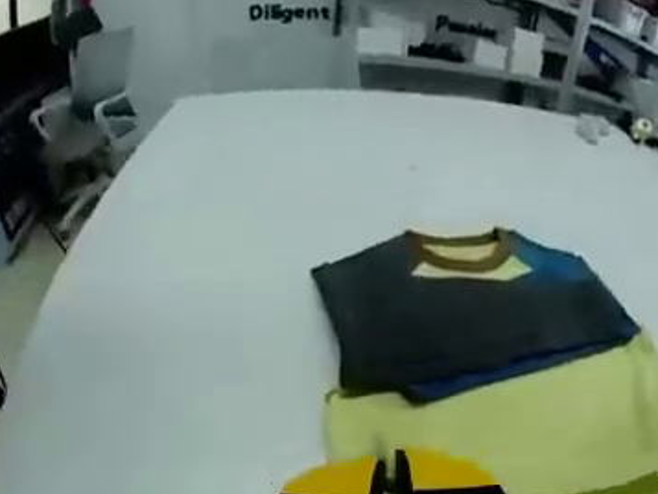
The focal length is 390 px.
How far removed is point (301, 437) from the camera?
10.08 inches

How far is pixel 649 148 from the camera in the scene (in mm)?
1034

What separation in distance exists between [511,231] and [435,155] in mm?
265

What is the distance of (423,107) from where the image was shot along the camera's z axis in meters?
0.948

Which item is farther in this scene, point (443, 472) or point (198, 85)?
point (198, 85)

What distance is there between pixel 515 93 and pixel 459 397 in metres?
3.104

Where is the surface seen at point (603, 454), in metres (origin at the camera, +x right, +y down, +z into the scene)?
(0.219, 0.166, 0.224)

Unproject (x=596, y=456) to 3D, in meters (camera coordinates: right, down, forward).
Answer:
(0.211, 0.165, 0.225)

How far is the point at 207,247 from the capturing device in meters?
0.434

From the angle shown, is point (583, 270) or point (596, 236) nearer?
point (583, 270)

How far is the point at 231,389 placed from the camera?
28.8 cm

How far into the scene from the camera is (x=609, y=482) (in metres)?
0.203

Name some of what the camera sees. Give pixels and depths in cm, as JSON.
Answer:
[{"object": "white table", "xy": [177, 297], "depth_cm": 36.8}]

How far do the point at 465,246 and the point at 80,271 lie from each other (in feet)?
1.516

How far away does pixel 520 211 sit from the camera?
53.3cm

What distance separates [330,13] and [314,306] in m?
2.545

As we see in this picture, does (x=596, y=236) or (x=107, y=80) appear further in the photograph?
(x=107, y=80)

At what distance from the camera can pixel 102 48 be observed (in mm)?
1648
